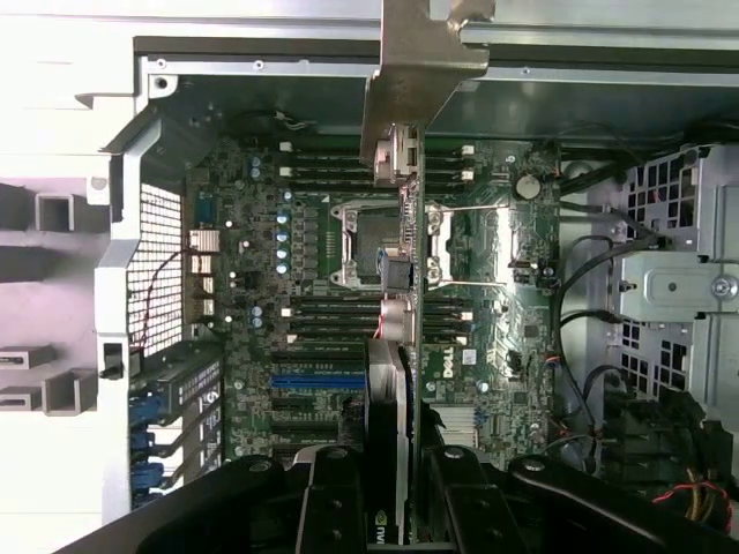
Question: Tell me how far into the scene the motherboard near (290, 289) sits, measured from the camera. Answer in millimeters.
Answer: Roughly 384 mm.

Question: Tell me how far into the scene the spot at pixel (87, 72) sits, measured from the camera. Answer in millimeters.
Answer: Roughly 230 mm.

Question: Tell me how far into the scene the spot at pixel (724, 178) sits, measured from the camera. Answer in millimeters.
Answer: Roughly 306 mm.

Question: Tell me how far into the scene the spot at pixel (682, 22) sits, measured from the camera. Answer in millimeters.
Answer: Roughly 387 mm.

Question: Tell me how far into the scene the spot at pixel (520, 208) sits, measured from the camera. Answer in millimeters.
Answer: Roughly 382 mm.

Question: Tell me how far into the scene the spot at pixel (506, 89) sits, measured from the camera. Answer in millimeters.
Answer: Roughly 251 mm.

